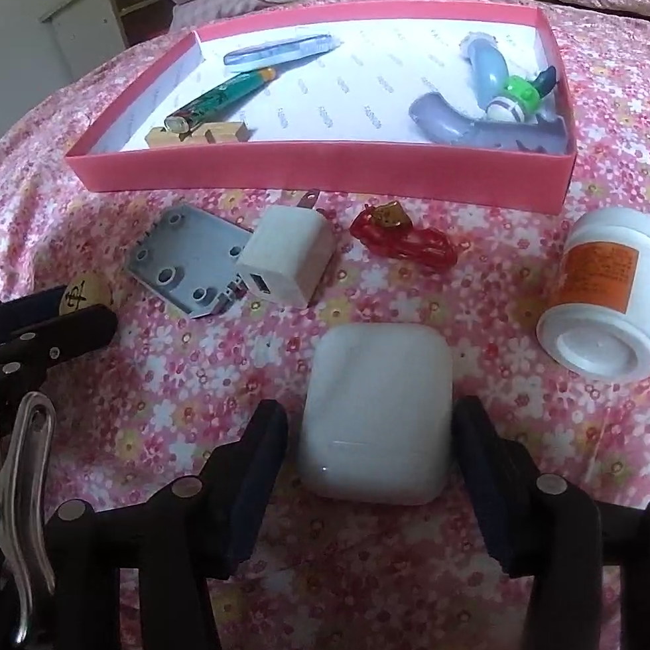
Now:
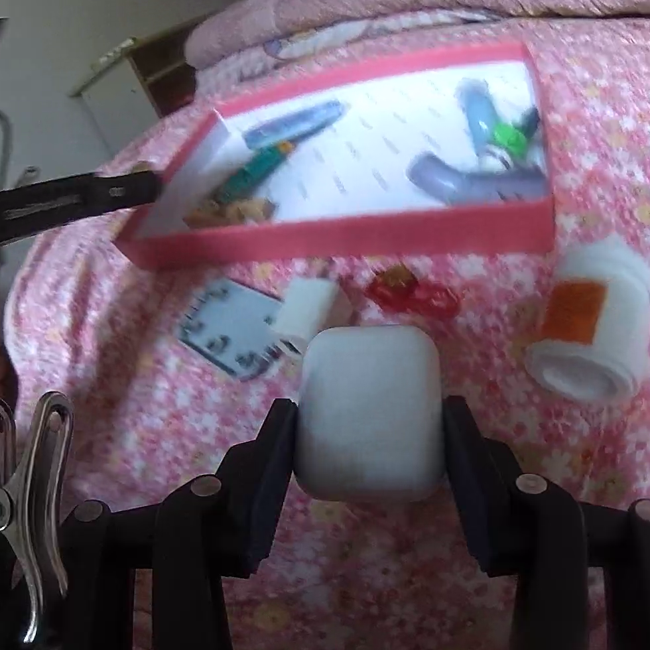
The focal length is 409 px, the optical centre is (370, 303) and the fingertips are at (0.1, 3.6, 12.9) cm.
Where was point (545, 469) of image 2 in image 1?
[547, 448]
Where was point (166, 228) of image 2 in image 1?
[124, 146]
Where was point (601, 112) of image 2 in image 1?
[610, 90]
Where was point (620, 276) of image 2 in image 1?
[649, 246]
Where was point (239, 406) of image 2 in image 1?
[192, 349]
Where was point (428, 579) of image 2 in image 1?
[415, 565]
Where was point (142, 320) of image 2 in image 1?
[87, 247]
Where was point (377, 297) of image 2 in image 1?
[364, 236]
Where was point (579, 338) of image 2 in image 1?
[613, 304]
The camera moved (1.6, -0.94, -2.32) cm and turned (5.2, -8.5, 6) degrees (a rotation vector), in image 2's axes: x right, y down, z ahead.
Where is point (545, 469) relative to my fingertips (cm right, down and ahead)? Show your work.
In image 1: (547, 448)
Lens distortion: large, but it mostly cancels out here
Without the rotation = (547, 448) rotated by (-5.2, 8.5, -6) degrees = (652, 481)
Parallax in x = 652 - 545 = 107 px
Pixels from centre = 652 - 370 = 282 px
Depth = (focal length * move right - pixels from centre * move ahead) / parallax = (409 * 1.6 - 282 * (-2.32)) / 107 = (654.4 - (-654.24)) / 107 = 1308.64 / 107 = 12.2 cm
Right of the camera: about 6.0 cm
Down from the camera: about 5.7 cm
From the fingertips = (right, down, depth) - fingertips = (6.0, 5.7, 12.2) - (0.1, 3.6, 12.9) = (5.9, 2.1, -0.7) cm
Between the fingers? no
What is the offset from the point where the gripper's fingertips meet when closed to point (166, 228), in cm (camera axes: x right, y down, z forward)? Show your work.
In image 1: (124, 146)
Lens distortion: too large to triangulate
Depth: about 29.1 cm
Right of the camera: about -16.1 cm
Down from the camera: about -6.0 cm
From the fingertips = (right, down, depth) - fingertips = (-16.1, -6.0, 29.1) - (0.1, 3.6, 12.9) = (-16.2, -9.6, 16.2) cm
Between the fingers? no
